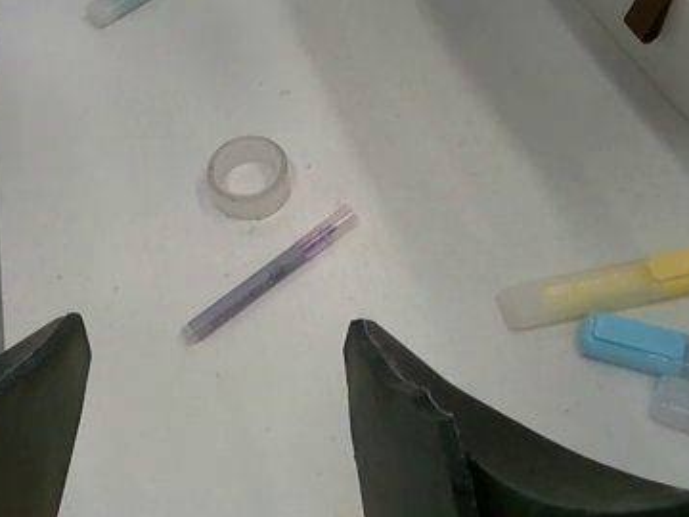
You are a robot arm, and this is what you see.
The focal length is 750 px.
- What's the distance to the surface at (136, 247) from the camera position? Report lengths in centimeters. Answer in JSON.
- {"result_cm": 44.1}
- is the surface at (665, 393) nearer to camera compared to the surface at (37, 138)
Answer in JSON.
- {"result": true}
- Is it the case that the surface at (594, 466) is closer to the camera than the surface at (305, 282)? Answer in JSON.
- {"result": true}
